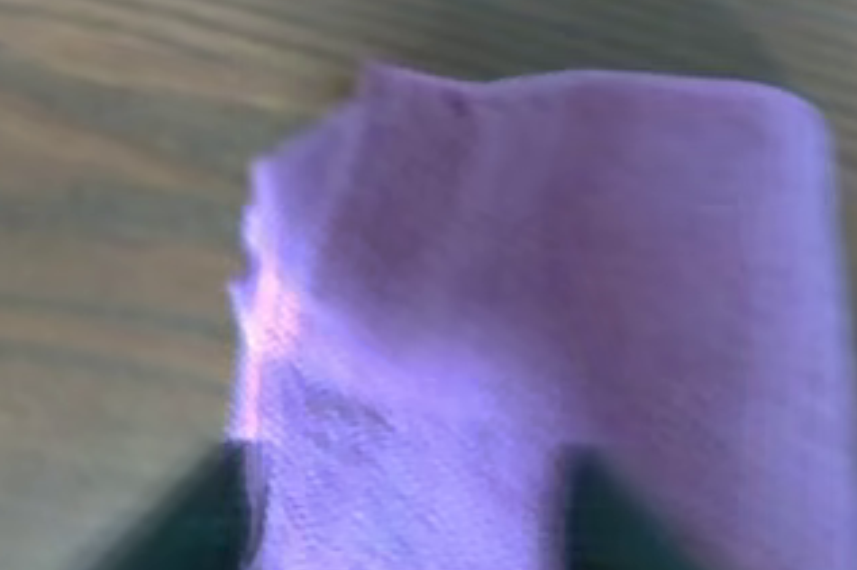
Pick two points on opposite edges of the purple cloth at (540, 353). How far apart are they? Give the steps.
True span ≈ 14.3 cm
Edges: (244, 353), (850, 353)
Span in pixels = 850 - 244 = 606 px
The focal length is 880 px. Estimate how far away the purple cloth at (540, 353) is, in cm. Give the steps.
Depth = focal length × true span / span in pixels = 880 × 14.3 / 606 = 20.8 cm
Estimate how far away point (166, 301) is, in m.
0.241
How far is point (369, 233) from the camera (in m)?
0.196
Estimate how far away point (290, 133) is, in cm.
25.3
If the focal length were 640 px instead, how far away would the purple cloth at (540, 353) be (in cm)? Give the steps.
Depth = focal length × true span / span in pixels = 640 × 14.3 / 606 = 15.1 cm
